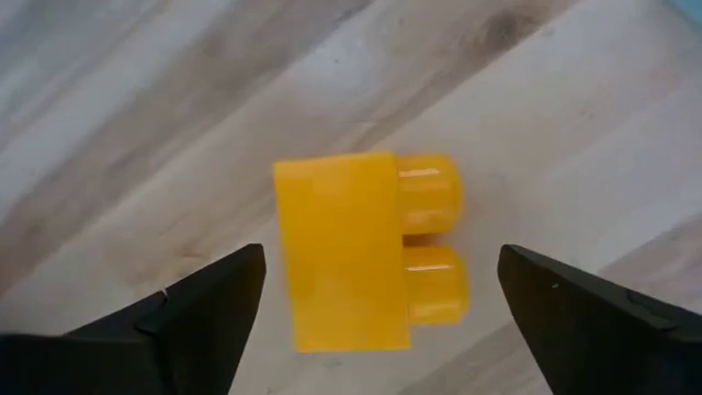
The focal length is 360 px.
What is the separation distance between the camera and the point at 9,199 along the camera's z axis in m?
0.161

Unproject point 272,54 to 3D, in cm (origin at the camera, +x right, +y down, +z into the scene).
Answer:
(-3.2, -5.8, 13.9)

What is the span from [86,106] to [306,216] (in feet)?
0.379

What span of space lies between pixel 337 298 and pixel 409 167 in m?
0.049

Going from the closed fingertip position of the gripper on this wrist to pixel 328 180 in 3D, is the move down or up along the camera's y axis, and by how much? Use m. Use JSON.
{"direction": "up", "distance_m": 0.025}

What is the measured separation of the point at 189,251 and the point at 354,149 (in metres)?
0.085

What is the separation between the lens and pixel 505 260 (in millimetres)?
104

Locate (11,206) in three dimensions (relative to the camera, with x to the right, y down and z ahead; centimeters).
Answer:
(-15.7, 0.3, 16.1)

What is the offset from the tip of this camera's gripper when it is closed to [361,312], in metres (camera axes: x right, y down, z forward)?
(-0.007, 0.017, 0.005)

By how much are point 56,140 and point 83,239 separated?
0.045 m

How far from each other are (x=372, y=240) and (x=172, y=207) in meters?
0.094

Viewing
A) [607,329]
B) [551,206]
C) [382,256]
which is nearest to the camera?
[607,329]

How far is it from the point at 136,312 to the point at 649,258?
0.169 m

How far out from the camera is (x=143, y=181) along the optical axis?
0.153 metres

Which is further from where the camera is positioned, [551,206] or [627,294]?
[551,206]

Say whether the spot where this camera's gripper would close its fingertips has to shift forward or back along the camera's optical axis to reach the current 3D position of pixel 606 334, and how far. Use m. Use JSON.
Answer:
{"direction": "back", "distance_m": 0.042}

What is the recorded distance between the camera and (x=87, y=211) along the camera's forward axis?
15.8 centimetres

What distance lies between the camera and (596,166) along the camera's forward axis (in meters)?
0.132

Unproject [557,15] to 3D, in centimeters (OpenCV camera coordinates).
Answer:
(7.4, -6.7, 12.6)

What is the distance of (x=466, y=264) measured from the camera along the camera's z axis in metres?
0.143

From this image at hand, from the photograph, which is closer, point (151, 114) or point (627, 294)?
point (627, 294)

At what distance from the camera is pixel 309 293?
116mm

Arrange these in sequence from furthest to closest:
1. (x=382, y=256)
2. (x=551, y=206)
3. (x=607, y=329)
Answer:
(x=551, y=206) → (x=382, y=256) → (x=607, y=329)

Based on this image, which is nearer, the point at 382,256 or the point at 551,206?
the point at 382,256

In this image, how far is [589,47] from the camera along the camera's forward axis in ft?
0.416

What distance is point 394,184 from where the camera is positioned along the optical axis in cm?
11.0

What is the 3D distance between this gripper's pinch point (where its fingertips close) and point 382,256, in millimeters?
3
